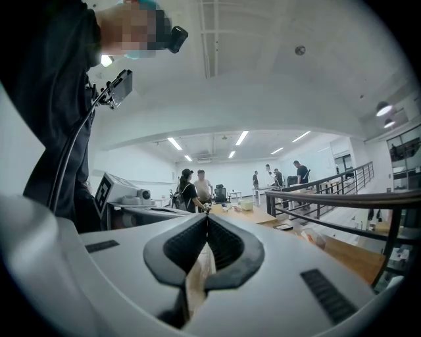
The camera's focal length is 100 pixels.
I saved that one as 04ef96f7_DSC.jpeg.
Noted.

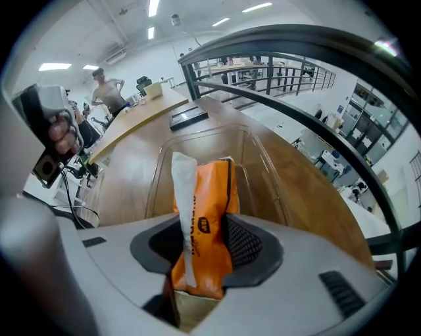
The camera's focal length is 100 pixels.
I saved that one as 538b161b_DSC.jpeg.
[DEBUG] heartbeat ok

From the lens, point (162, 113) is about 0.52 m away.
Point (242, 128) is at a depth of 0.29 m.
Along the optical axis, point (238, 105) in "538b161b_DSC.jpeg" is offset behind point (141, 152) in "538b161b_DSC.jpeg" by 1.15 m.
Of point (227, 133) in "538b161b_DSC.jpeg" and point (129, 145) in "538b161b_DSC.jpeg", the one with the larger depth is point (129, 145) in "538b161b_DSC.jpeg".
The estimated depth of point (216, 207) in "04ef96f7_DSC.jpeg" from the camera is 2.00 m.
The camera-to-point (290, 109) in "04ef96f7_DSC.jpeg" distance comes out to 1.64 m.
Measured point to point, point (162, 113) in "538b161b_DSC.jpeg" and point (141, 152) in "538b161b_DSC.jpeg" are 0.31 m apart.
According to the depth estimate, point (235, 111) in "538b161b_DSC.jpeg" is 0.36 m from the camera.
